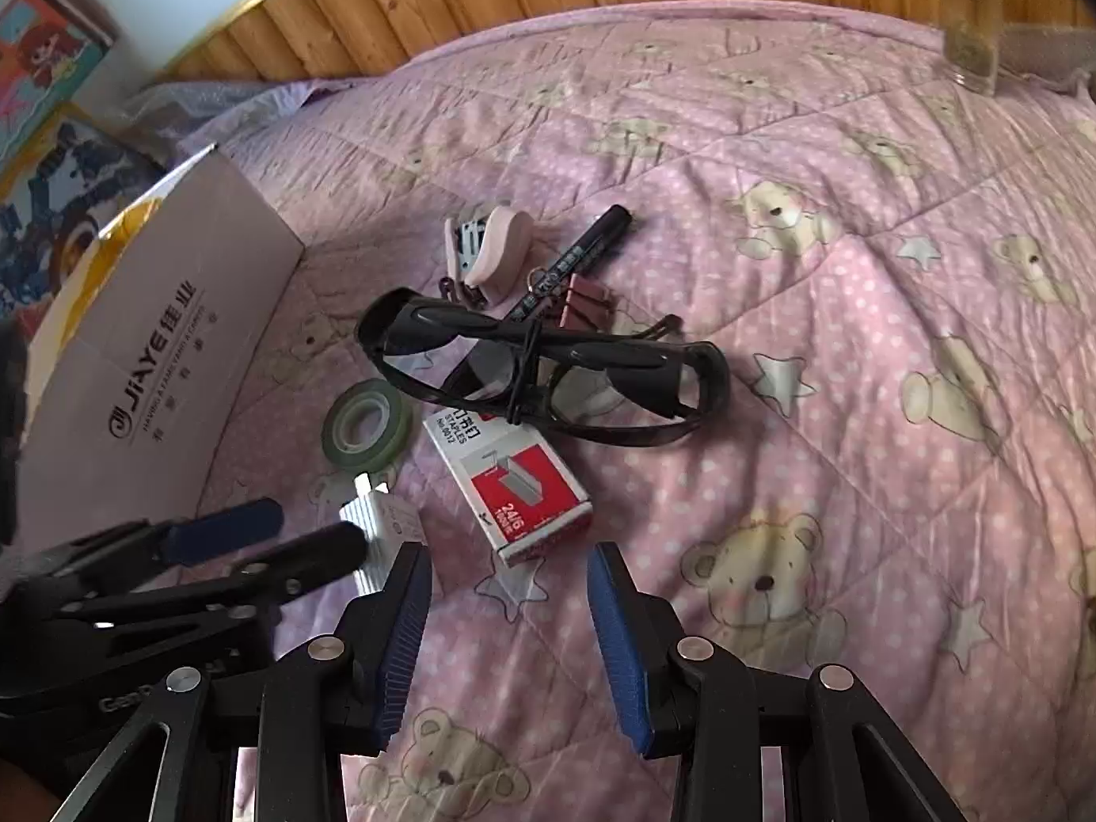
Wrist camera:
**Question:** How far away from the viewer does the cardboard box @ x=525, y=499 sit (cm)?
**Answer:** 17

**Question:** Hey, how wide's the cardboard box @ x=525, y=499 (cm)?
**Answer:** 4

